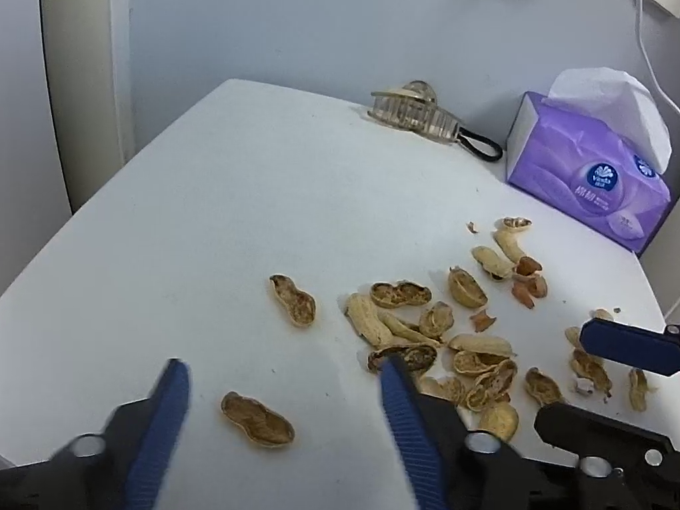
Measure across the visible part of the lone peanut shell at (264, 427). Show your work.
Actual size: about 2.7 cm
Edges: (220, 399), (290, 443)
Apparent size = sqrt((290 - 220)^2 + (443 - 399)^2) = 83 px
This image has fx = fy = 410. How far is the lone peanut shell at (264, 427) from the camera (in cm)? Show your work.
Depth = focal length * actual size / apparent size = 410 * 2.7 / 83 = 13.3 cm
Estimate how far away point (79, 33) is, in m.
0.31
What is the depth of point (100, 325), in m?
0.15
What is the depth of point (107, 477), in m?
0.07
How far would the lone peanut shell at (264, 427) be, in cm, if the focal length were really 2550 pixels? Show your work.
Depth = focal length * actual size / apparent size = 2550 * 2.7 / 83 = 83.0 cm
